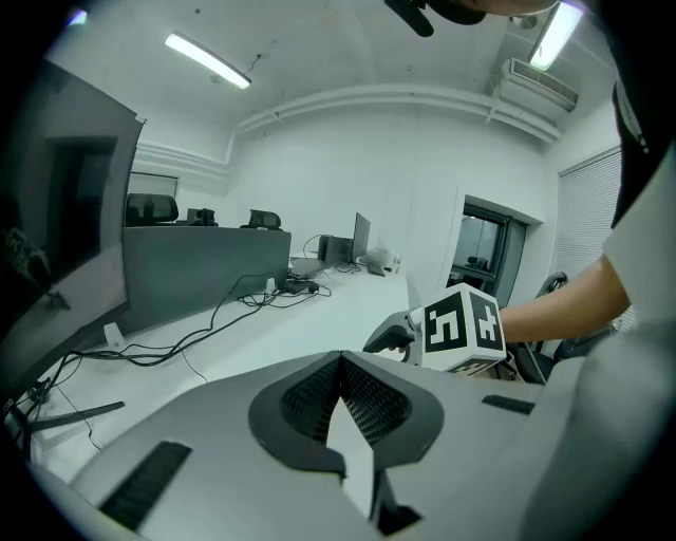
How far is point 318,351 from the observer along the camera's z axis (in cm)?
36.9

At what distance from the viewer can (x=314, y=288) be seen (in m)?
0.678

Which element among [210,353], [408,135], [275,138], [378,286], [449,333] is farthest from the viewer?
[275,138]

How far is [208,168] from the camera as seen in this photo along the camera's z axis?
226.5 cm

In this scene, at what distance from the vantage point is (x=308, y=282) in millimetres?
774

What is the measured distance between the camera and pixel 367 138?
1.775m

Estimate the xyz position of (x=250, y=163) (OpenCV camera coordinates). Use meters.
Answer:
(-1.729, -2.161, 2.564)

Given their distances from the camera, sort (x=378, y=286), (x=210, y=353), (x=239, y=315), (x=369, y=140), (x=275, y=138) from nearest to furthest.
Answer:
1. (x=210, y=353)
2. (x=239, y=315)
3. (x=378, y=286)
4. (x=369, y=140)
5. (x=275, y=138)

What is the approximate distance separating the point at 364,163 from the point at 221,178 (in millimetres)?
2977

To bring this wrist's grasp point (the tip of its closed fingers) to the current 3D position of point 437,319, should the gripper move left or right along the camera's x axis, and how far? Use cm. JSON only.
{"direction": "right", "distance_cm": 9.4}

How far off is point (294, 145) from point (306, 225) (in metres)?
1.430

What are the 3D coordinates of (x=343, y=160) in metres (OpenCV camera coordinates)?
(0.077, -1.558, 1.945)

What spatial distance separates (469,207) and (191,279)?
2668 mm

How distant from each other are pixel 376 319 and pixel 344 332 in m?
0.167

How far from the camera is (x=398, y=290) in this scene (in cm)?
101.9

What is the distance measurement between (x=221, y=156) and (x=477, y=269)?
479.4 centimetres

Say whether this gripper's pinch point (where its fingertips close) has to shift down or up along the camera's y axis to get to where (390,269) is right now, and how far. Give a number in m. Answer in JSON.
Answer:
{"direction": "up", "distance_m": 0.077}

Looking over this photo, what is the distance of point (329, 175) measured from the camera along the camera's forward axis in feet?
6.767

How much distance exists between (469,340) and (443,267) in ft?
6.542

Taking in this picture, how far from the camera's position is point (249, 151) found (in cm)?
254.3

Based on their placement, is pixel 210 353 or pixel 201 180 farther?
pixel 201 180

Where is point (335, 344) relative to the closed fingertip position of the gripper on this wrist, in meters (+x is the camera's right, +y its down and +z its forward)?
(-0.016, 0.141, 0.293)

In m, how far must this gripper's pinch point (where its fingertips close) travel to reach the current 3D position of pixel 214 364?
0.328

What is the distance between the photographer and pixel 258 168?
251.1cm

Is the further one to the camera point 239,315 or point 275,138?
point 275,138

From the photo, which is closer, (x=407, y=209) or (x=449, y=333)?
(x=449, y=333)

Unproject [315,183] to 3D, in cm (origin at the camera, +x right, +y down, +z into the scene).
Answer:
(-33.8, -131.1, 215.9)
